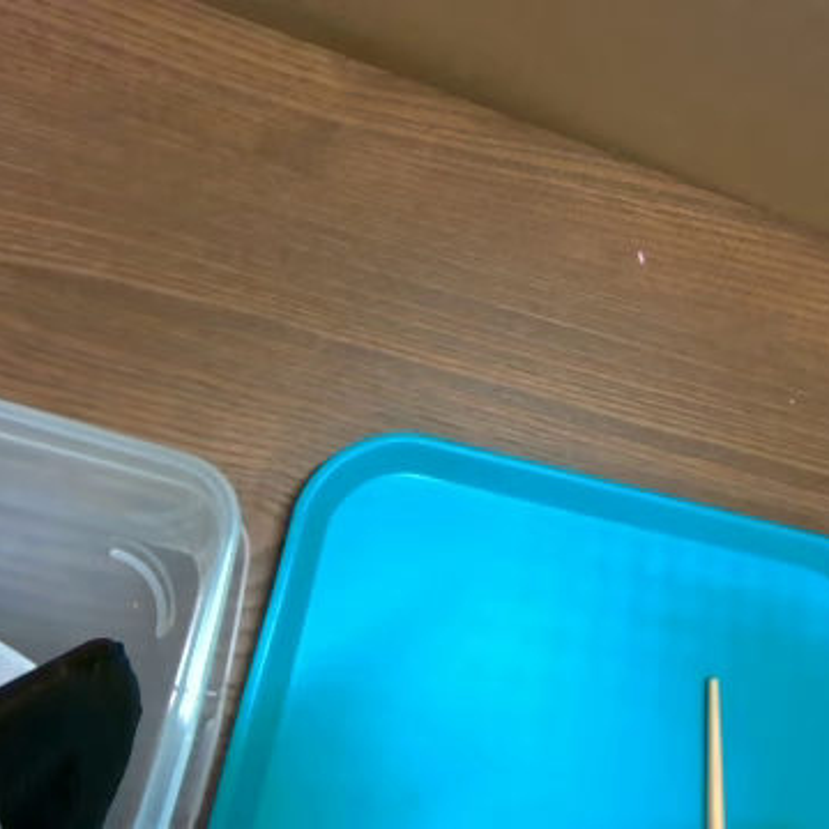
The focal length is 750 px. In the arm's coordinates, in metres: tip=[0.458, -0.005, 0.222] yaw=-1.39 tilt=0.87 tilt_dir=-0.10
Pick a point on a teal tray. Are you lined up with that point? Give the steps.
Teal tray: at (516, 606)
Spot straight below the gripper: (315, 695)
Gap right in the picture ≈ 0.084 m
Gap up in the picture ≈ 0.037 m
Picture right, in the arm's axes = (cos(yaw), sin(yaw)) = (cos(-1.39), sin(-1.39)) = (0.180, -0.984)
Picture up, in the arm's axes = (-sin(yaw), cos(yaw)) = (0.984, 0.180)
Move = gap right * picture right + gap up * picture up = 0.084 * (0.180, -0.984) + 0.037 * (0.984, 0.180) = (0.052, -0.076) m
Goal = tip + move = (0.458, -0.005) + (0.052, -0.076) = (0.510, -0.081) m
Distance to move = sqrt(0.052^2 + (-0.076)^2) = 0.092 m
Lined up (within 0.02 m)? 0.092 >= 0.02, so no
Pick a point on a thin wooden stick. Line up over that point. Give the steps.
Thin wooden stick: at (715, 701)
Spot straight below the gripper: (315, 695)
Gap right in the picture ≈ 0.179 m
Gap up in the picture ≈ -0.001 m
Picture right, in the arm's axes = (cos(yaw), sin(yaw)) = (cos(-1.39), sin(-1.39)) = (0.180, -0.984)
Picture up, in the arm's axes = (-sin(yaw), cos(yaw)) = (0.984, 0.180)
Move = gap right * picture right + gap up * picture up = 0.179 * (0.180, -0.984) + (-0.001) * (0.984, 0.180) = (0.031, -0.176) m
Goal = tip + move = (0.458, -0.005) + (0.031, -0.176) = (0.489, -0.181) m
Distance to move = sqrt(0.031^2 + (-0.176)^2) = 0.179 m
Lined up already (within 0.02 m)? 0.179 >= 0.02, so no
